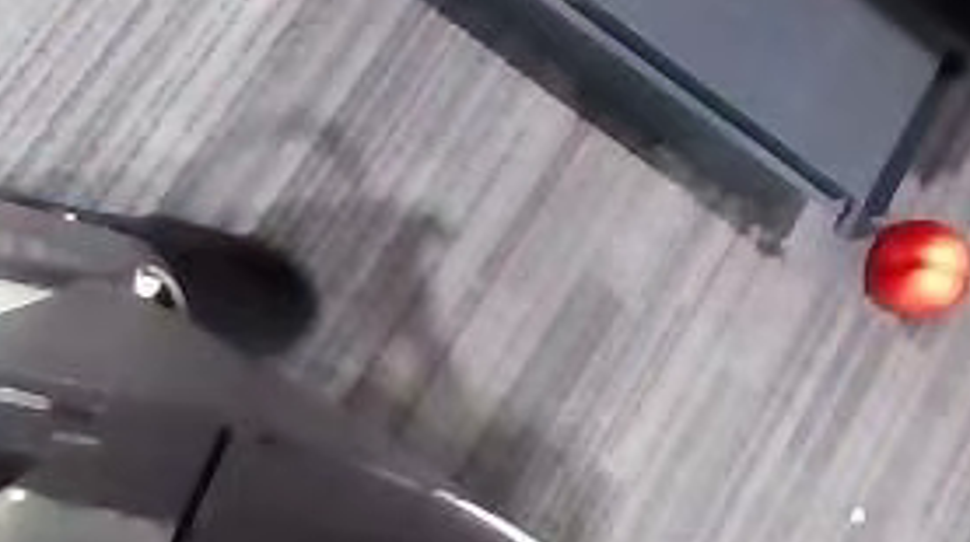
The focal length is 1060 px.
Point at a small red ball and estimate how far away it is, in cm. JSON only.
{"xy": [915, 260], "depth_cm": 65.3}
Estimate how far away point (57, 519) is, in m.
0.13
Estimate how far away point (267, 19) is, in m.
0.59
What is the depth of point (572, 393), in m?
0.64
